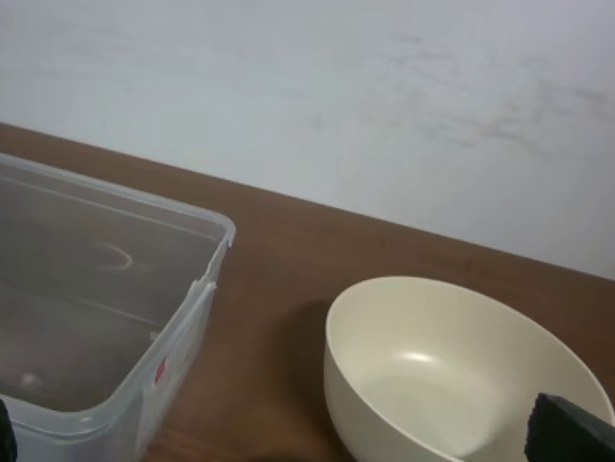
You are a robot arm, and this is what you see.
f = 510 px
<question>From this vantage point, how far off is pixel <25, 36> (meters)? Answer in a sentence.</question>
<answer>Pixel <25, 36> lies at roughly 0.60 m from the camera.</answer>
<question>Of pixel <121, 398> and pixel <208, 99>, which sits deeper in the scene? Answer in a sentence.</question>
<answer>Given pixel <121, 398> and pixel <208, 99>, the farther one from the lens is pixel <208, 99>.</answer>
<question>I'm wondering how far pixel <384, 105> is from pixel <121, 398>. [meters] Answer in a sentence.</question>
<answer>The Euclidean distance from pixel <121, 398> to pixel <384, 105> measures 0.47 m.</answer>
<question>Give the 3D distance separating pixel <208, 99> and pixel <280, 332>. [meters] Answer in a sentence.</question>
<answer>The real-world distance between pixel <208, 99> and pixel <280, 332> is approximately 0.33 m.</answer>
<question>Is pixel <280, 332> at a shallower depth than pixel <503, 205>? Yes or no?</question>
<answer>Yes</answer>
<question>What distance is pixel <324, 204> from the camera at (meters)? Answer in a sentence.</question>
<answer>The camera is separated from pixel <324, 204> by 0.64 m.</answer>
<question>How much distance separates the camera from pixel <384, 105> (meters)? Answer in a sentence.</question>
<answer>The distance from the camera to pixel <384, 105> is 0.58 m.</answer>
